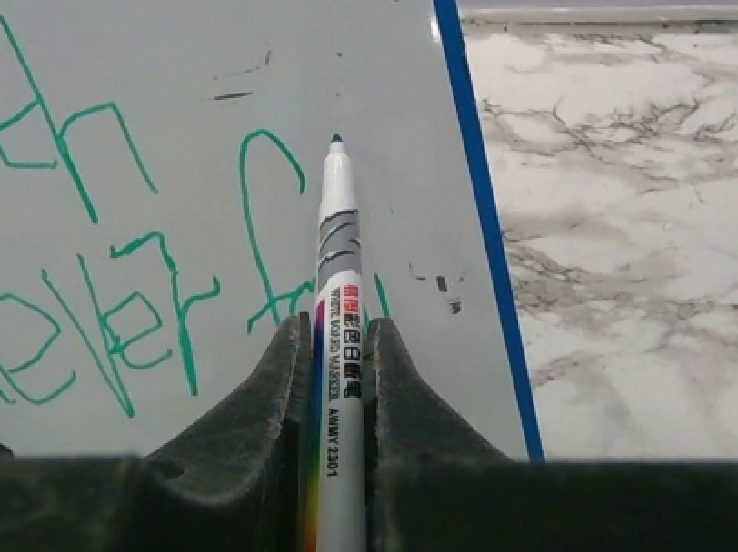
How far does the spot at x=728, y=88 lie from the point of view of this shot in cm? 47.3
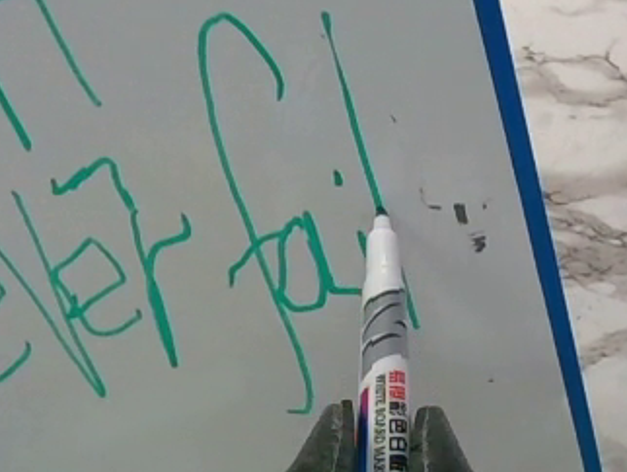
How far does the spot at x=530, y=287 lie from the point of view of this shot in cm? 20.5
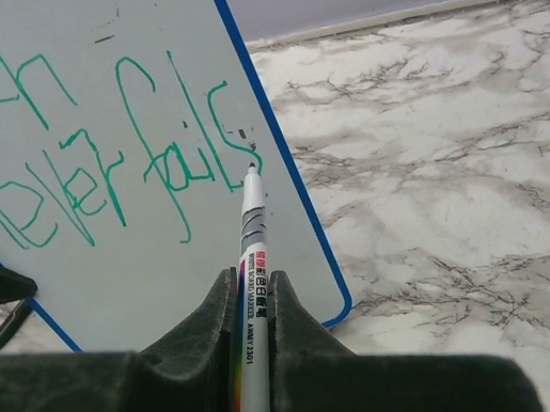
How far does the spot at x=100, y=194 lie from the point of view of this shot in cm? 25.8
